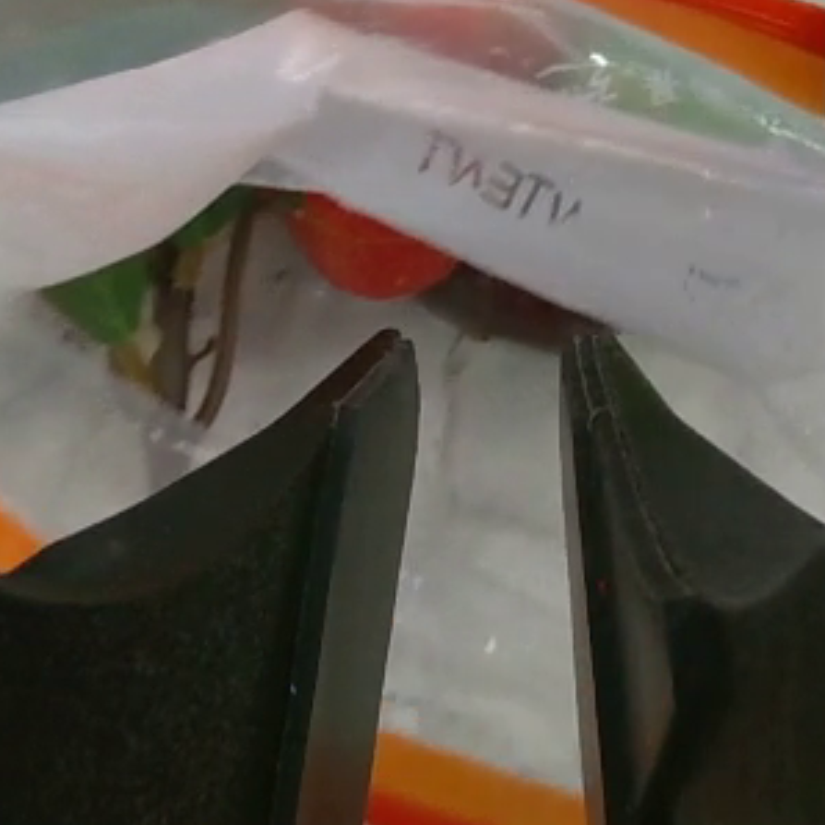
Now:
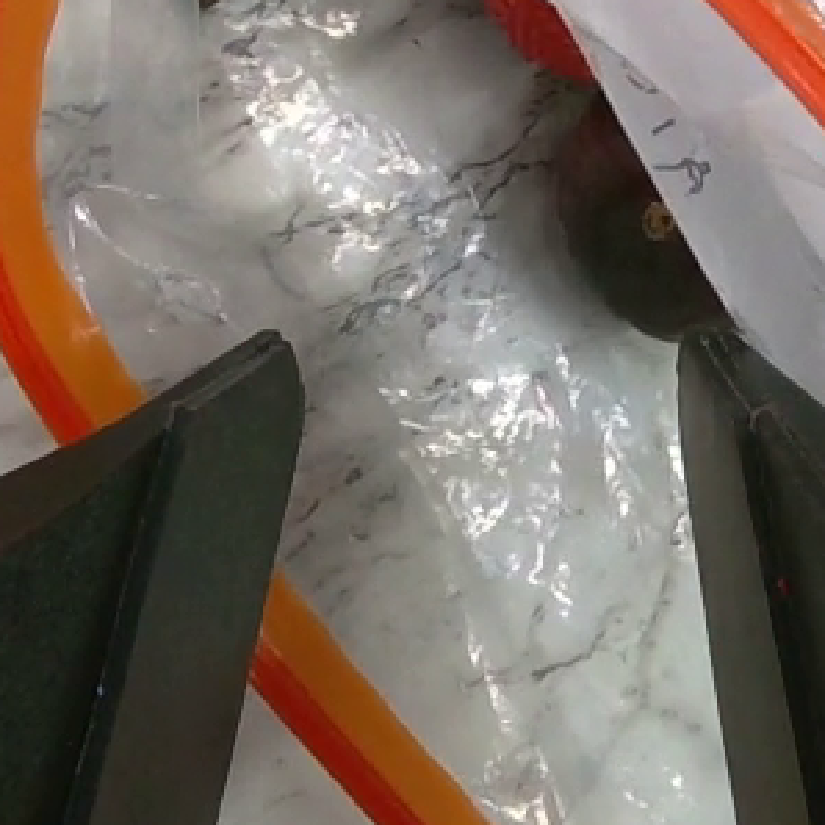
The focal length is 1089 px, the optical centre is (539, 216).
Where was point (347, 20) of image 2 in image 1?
hidden
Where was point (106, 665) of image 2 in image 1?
on the gripper
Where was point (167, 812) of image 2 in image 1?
on the gripper
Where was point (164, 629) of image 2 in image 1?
on the gripper
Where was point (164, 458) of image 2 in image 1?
on the gripper
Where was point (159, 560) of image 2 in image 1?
on the gripper
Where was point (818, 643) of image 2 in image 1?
on the gripper
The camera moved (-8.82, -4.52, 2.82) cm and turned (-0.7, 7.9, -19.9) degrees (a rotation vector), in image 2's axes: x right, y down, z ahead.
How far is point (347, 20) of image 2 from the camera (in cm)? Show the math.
Same point in image 1: hidden, so can't triangulate
Depth ~ 19.3 cm
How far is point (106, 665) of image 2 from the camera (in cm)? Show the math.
Same point in image 1: it moves with the camera, so can't triangulate
Depth ~ 8.2 cm
